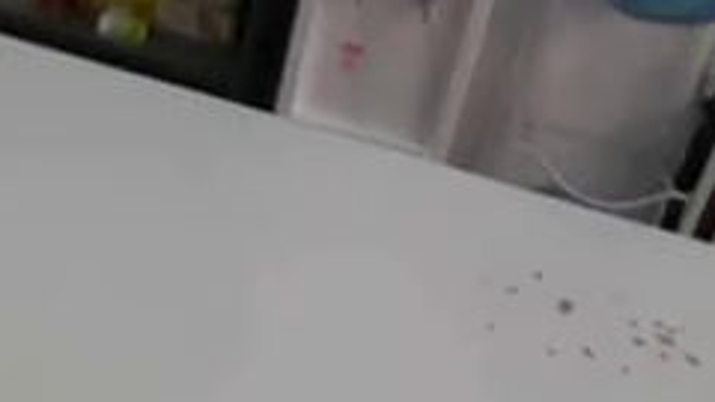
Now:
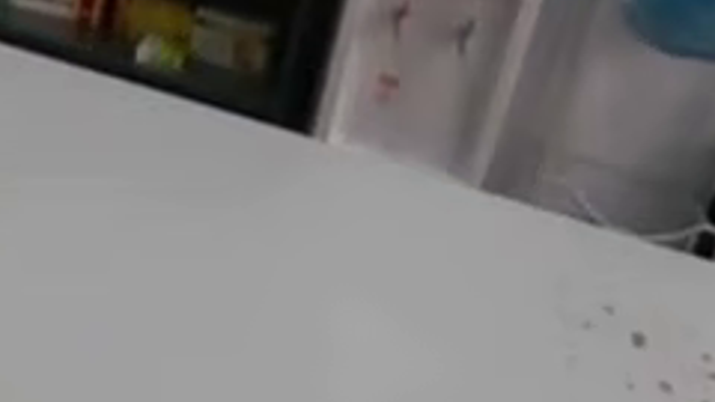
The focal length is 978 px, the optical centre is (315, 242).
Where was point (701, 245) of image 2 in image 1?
[668, 213]
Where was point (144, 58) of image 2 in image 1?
[107, 29]
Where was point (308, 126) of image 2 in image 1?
[271, 96]
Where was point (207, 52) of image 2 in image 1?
[171, 21]
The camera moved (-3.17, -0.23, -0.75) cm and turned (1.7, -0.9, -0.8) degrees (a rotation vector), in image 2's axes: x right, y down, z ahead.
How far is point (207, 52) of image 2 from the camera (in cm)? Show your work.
Match in image 1: (171, 21)
Lens distortion: small
Corrected for the turn = (171, 21) rotated by (-1.7, 0.9, 0.8) degrees = (190, 50)
Parallax in x = 190 - 207 = -17 px
Pixels from centre = 190 - 315 = -125 px
Depth = (focal length × move right - pixels from centre × move ahead) / parallax = (978 × (-3.17) - (-125) × (-0.75)) / (-17) = (-3100.26 - 93.75) / (-17) = -3194.01 / (-17) = 187.9 cm
